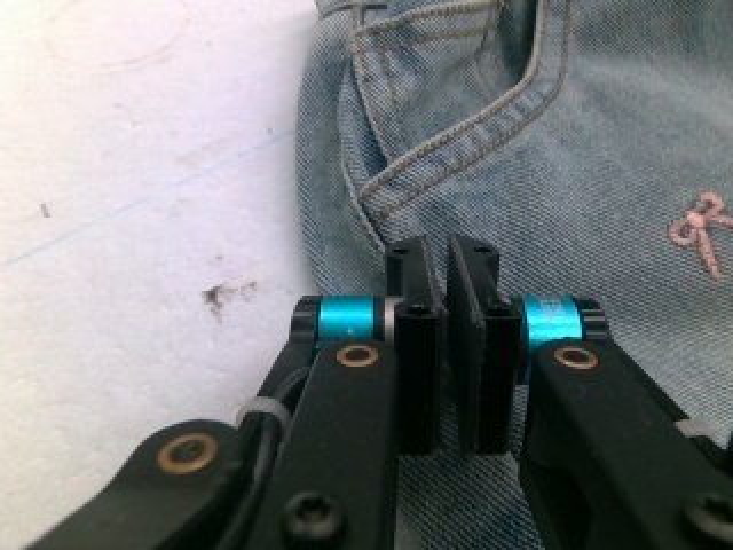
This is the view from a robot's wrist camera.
- In the actual world, the spot at <19, 255> is how far from the spot at <356, 383>? In inches, please. Leave out the unit.
= 4.5
- distance camera the spot at <514, 198>
In inches, please. Leave out the unit.
= 4.7
- Find the distance between the spot at <349, 138> and the camera. In inches, please. Leave out the unit.
= 5.1
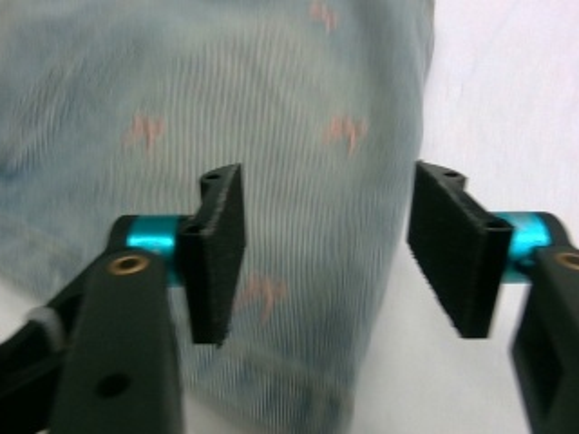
- In the actual world, the spot at <462, 371> is how far from the spot at <26, 174>? In inches, please. Leave out the unit.
= 7.4
- distance camera the spot at <386, 71>
In inches, please. Leave out the unit.
= 6.5
- Find the distance between the spot at <26, 174> and the camera. In inches, please. Leave out the unit.
= 6.6
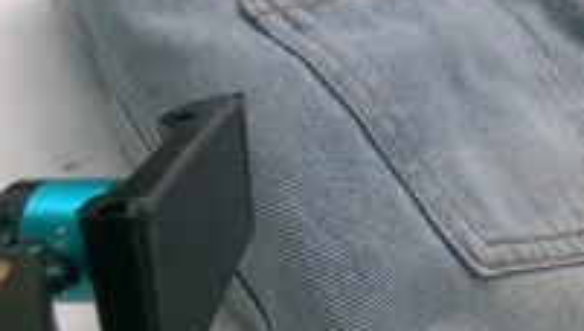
- In the actual world, the spot at <297, 317> is how far from the spot at <114, 149>? In inches, please. Leave out the unit.
= 3.9
- distance camera the spot at <579, 294>
In inches, please. Leave out the unit.
= 6.2
- Find the distance between the spot at <562, 178> and the camera. In inches, please. Leave out the unit.
= 6.9
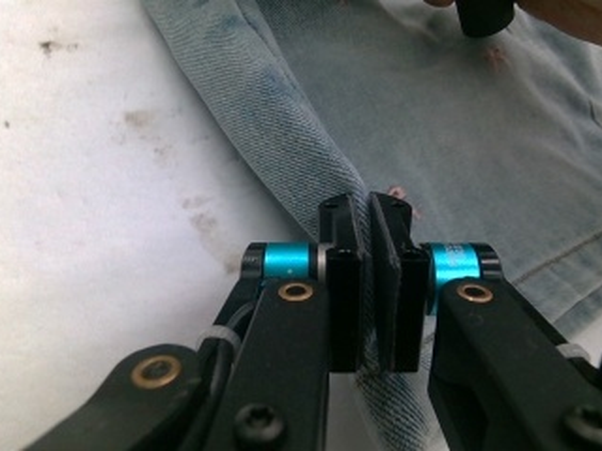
- In the actual world, the spot at <394, 312> is how far from the spot at <335, 273>? In inches, please. Leave out the unit.
= 0.6
- distance camera the spot at <335, 273>
In inches, please. Leave out the unit.
= 3.1
- Find the distance between the spot at <446, 322> and the camera. In inches, please. Leave out the unit.
= 2.7
